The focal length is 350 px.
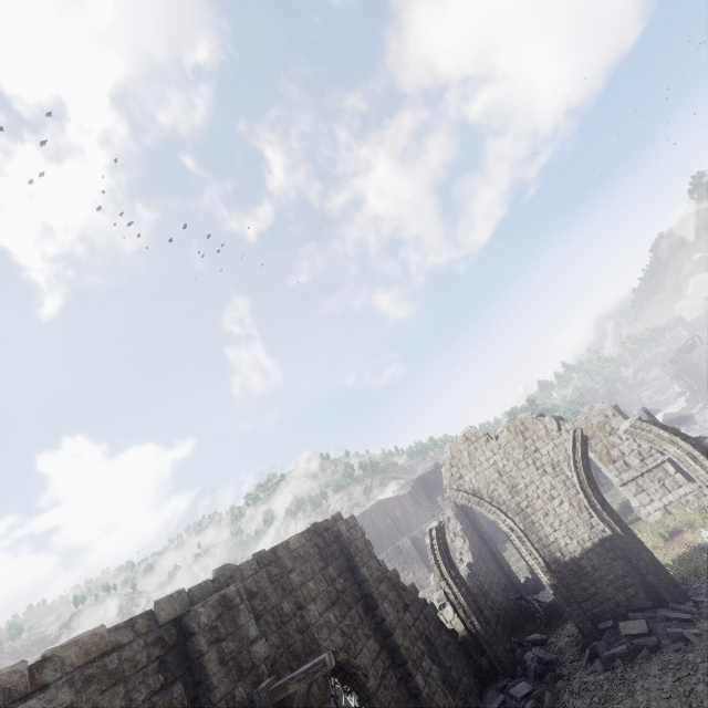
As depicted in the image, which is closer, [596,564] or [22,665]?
[22,665]

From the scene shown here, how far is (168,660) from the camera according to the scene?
5.95 metres

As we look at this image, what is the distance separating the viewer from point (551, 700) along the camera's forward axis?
1020 centimetres

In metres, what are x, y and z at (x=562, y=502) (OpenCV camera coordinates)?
(7.31, 5.22, 12.41)

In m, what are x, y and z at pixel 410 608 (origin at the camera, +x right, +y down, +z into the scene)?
(1.92, 8.60, 11.94)

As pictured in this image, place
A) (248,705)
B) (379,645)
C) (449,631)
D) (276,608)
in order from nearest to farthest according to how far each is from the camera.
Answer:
(248,705)
(276,608)
(379,645)
(449,631)

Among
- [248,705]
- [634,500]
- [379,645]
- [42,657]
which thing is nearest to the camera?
[42,657]

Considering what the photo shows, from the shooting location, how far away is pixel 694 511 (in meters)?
17.4

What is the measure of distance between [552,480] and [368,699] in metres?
8.77

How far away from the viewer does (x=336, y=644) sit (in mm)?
8703

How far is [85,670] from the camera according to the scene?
5125mm

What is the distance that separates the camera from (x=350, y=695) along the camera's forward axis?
28.1 ft

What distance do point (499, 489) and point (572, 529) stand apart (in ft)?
8.25

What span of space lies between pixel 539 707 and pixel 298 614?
7.96m

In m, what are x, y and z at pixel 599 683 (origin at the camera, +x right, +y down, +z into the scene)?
(6.79, 9.12, 9.81)

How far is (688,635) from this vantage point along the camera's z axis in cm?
928

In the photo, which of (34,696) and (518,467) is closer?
(34,696)

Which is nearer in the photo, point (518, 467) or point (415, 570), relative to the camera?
point (518, 467)

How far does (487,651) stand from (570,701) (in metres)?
3.14

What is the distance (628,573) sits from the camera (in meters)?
11.3

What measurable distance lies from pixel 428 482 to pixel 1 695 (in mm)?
65373

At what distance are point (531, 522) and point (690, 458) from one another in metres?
5.25

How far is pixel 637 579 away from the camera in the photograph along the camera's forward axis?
36.7ft
